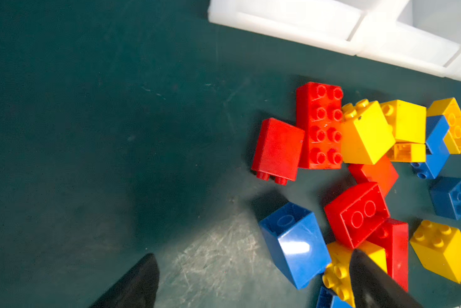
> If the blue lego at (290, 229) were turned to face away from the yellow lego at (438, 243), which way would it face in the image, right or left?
Left
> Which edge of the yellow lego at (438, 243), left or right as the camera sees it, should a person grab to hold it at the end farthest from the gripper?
Right
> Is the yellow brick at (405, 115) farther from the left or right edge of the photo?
Left
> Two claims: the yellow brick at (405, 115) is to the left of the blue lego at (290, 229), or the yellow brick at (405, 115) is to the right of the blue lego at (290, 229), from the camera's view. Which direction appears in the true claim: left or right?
Right
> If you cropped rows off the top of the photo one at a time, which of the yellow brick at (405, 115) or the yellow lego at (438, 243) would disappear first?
The yellow brick
